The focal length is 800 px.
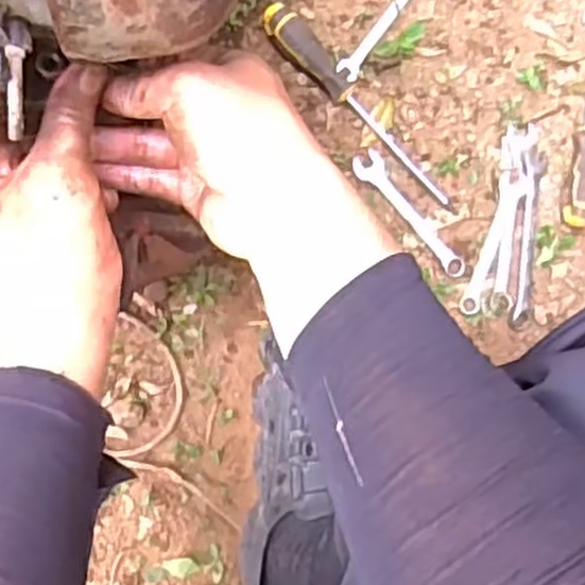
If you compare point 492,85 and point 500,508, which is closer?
point 500,508

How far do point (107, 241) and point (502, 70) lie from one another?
52.5cm

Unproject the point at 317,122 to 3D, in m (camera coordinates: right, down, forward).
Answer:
(0.024, -0.157, 0.730)

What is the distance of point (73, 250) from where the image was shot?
0.34 metres

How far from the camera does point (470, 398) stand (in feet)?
0.96

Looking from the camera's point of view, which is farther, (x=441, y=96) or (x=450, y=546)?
(x=441, y=96)

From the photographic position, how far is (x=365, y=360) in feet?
1.01

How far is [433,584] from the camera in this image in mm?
275

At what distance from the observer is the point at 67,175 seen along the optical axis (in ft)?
1.11

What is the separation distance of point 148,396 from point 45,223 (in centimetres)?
40.7

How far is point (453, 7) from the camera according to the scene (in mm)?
744

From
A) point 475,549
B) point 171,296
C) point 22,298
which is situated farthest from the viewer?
point 171,296

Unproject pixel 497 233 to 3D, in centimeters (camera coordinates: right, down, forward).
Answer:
(19.4, -5.6, 75.3)

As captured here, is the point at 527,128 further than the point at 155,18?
Yes

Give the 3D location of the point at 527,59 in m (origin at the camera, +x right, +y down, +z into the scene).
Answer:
(0.224, -0.222, 0.750)

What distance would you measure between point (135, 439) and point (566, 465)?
1.640 feet

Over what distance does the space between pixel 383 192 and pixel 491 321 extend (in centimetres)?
15.7

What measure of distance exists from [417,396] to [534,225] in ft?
1.65

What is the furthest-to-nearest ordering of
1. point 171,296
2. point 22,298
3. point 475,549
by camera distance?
point 171,296 → point 22,298 → point 475,549

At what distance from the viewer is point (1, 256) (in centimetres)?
32.9

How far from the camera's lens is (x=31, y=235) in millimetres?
330

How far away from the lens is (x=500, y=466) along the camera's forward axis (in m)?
0.28

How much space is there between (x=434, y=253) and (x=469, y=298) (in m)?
0.05
